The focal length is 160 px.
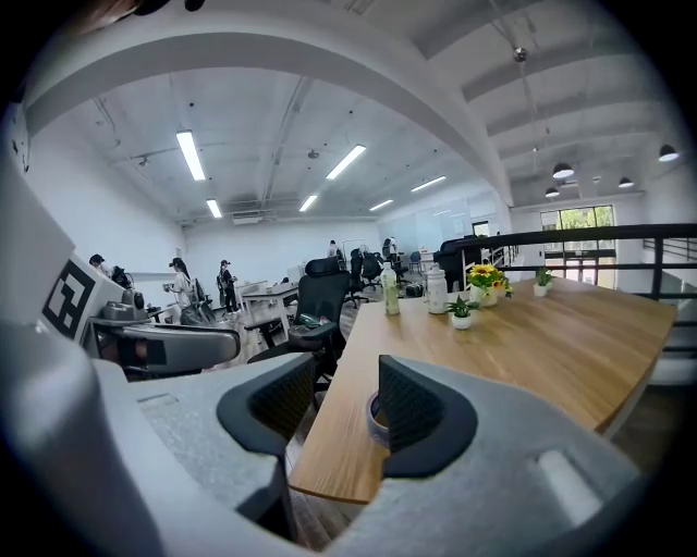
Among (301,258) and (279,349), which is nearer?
(279,349)

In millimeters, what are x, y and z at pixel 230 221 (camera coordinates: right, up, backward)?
(-3847, 1861, -4682)

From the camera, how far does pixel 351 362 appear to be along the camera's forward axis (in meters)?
0.397

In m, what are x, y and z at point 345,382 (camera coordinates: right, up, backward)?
(0.000, -0.233, -0.329)

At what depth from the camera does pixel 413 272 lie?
5037 mm

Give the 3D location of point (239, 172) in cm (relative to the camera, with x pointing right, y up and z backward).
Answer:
(-249.7, 245.3, -307.1)

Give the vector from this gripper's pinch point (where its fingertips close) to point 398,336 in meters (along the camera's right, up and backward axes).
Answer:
(0.169, -0.133, -0.378)

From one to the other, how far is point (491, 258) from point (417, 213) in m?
3.787

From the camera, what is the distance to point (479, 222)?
4.068m

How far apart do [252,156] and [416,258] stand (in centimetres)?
521.8

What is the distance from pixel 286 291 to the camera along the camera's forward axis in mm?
1898

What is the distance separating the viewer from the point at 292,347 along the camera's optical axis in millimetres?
1079

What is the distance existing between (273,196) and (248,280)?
2855 millimetres

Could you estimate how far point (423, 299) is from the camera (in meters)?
0.764

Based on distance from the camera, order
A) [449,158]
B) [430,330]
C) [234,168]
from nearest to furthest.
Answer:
[430,330], [234,168], [449,158]

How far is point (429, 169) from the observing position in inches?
172.21

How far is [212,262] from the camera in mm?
4485

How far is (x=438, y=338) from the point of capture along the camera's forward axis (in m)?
0.420

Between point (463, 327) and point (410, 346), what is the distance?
0.182 metres

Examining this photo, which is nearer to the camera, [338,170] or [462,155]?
[462,155]

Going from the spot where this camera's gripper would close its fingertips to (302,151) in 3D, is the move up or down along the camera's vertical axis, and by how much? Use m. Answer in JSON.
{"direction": "up", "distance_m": 2.853}

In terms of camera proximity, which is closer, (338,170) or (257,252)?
(338,170)

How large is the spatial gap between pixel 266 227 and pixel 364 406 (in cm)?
587.8

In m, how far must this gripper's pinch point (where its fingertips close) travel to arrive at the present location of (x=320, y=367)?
0.873

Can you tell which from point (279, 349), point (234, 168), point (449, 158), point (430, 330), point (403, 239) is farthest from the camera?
point (403, 239)

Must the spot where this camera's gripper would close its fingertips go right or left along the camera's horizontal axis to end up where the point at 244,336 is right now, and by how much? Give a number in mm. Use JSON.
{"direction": "left", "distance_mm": 1768}

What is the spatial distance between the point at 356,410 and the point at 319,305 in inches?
40.98
